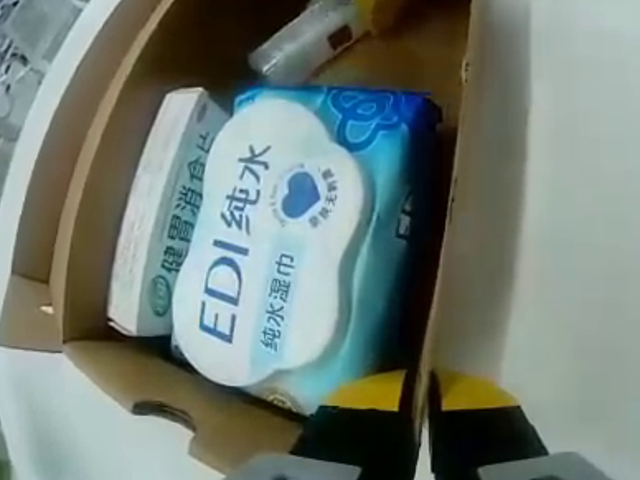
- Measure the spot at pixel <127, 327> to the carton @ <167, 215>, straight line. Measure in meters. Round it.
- 0.05 metres
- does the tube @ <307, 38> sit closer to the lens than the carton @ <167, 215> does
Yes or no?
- no
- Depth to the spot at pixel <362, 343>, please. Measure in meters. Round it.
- 0.11 metres
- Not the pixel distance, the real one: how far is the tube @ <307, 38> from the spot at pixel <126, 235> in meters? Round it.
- 0.14 metres
